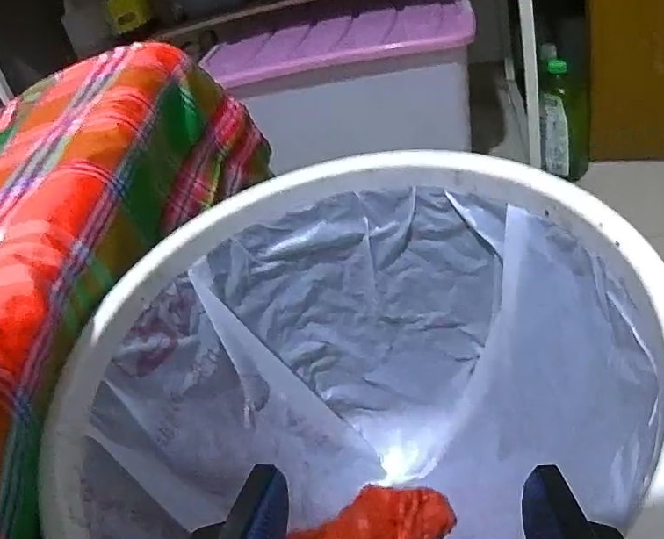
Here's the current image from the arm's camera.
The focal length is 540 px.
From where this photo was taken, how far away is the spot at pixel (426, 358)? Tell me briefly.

The spot at pixel (426, 358) has a depth from the camera of 325 millimetres.

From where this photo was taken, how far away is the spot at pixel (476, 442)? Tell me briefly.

The spot at pixel (476, 442) has a depth from the camera of 299 millimetres.

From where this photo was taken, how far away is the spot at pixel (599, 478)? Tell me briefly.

The spot at pixel (599, 478) has a depth from the camera of 173 millimetres.

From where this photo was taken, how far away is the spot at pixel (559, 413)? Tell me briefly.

The spot at pixel (559, 413) has a depth from the camera of 229 millimetres.

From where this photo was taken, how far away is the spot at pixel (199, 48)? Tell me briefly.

The spot at pixel (199, 48) has a depth from the camera of 1190 millimetres.

